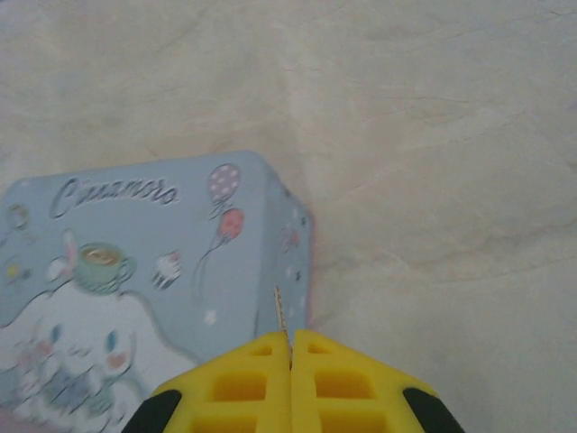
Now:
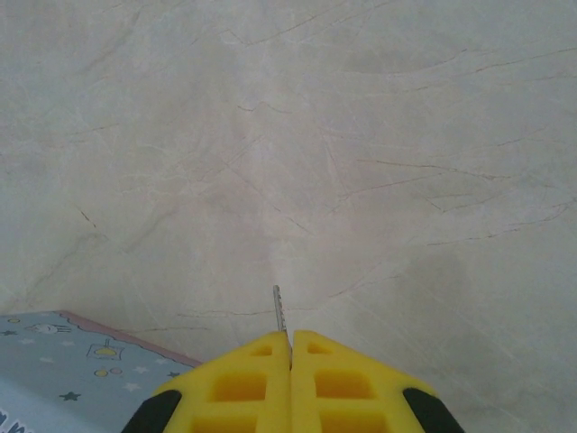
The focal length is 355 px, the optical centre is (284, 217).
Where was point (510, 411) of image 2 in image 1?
[481, 253]
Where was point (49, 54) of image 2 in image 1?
[128, 42]
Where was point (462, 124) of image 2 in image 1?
[446, 69]
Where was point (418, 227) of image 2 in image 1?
[415, 138]
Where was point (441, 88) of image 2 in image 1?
[431, 48]
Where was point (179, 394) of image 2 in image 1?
on the gripper
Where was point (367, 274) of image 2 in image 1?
[377, 172]
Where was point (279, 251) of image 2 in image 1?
[311, 162]
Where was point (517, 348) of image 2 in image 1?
[485, 210]
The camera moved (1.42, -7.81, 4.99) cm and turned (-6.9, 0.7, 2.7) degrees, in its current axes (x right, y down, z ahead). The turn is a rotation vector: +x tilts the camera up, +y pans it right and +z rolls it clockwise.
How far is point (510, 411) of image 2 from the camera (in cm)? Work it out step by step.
Match in image 1: (481, 253)
Lens distortion: small
With the camera's turn undone = (481, 253) rotated by (6.9, -0.7, -2.7) degrees = (475, 201)
Disparity in y = 201 - 411 = -210 px
Pixels from centre = 201 - 217 = -16 px
Depth = (focal length * move down - pixels from centre * move ahead) / disparity = (355 * (-7.81) - (-16) * 4.99) / (-210) = (-2772.55 - (-79.84)) / (-210) = -2692.71 / (-210) = 12.8 cm
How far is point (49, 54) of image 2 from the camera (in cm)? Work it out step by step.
Match in image 1: (128, 42)
Lens distortion: small
With the camera's turn undone = (128, 42) rotated by (6.9, -0.7, -2.7) degrees = (102, -8)
Disparity in y = -8 - 54 = -62 px
Pixels from centre = -8 - 217 = -225 px
Depth = (focal length * move down - pixels from centre * move ahead) / disparity = (355 * (-7.81) - (-225) * 4.99) / (-62) = (-2772.55 - (-1122.75)) / (-62) = -1649.8 / (-62) = 26.6 cm
